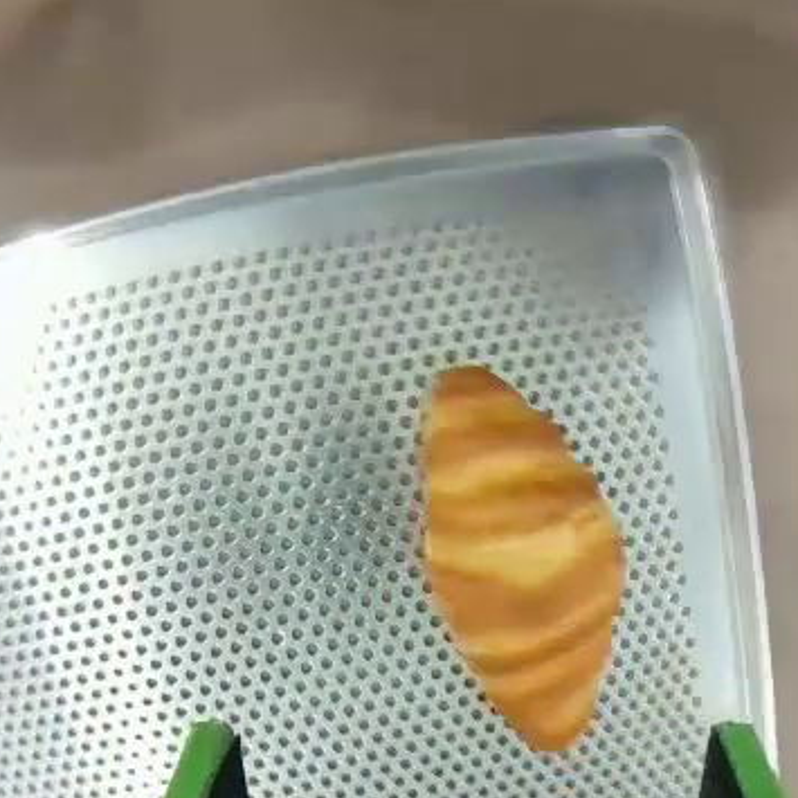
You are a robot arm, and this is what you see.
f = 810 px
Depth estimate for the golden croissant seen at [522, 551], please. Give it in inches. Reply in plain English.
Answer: Along the camera's viewing axis, the golden croissant seen at [522, 551] is 10.2 inches out.
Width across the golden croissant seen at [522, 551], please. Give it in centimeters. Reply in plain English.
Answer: Edge to edge, the golden croissant seen at [522, 551] spans 6.8 centimeters.
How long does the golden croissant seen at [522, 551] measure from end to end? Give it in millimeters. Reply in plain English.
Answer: Lengthwise, the golden croissant seen at [522, 551] comes in at around 125 millimeters.
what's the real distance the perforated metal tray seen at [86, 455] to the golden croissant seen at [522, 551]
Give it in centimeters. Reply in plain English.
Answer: The distance from the perforated metal tray seen at [86, 455] to the golden croissant seen at [522, 551] is 16.5 centimeters.
